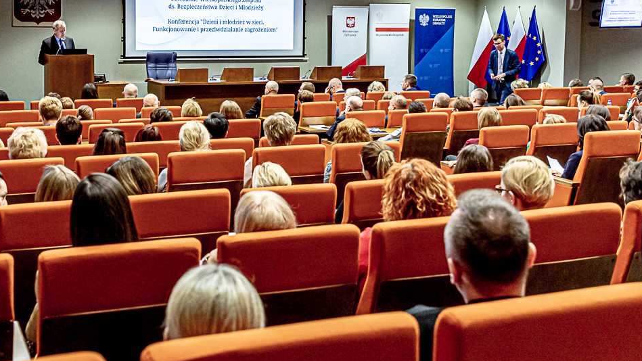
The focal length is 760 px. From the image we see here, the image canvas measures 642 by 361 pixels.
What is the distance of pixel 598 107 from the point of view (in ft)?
22.9

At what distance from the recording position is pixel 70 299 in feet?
7.14

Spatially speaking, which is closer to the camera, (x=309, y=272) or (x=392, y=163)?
(x=309, y=272)

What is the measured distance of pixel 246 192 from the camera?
3.00 metres

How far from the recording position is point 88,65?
10714 millimetres

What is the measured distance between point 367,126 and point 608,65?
11597 mm

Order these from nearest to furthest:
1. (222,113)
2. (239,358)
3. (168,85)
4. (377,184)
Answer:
(239,358) → (377,184) → (222,113) → (168,85)

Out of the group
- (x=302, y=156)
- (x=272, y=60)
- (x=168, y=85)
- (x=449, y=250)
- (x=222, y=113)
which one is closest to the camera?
(x=449, y=250)

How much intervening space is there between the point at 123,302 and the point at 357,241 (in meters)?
0.84

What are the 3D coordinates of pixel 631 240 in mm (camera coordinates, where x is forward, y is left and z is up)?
(3042, -1158, -221)

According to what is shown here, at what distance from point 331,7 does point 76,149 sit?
12.2 meters

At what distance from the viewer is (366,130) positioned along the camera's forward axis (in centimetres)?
543

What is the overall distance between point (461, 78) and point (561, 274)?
15765 millimetres

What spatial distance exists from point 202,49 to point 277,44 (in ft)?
5.51

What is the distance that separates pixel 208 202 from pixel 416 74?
1457cm

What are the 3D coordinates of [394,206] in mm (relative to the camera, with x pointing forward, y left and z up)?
(3139, -290, -103)

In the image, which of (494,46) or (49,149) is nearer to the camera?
(49,149)

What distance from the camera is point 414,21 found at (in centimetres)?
1739

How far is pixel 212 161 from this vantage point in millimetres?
4457

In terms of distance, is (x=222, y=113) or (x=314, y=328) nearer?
(x=314, y=328)

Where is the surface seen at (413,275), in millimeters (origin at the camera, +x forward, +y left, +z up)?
(2685, -309, -325)

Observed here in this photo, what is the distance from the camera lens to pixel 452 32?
702 inches

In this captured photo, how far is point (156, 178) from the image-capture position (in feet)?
13.0
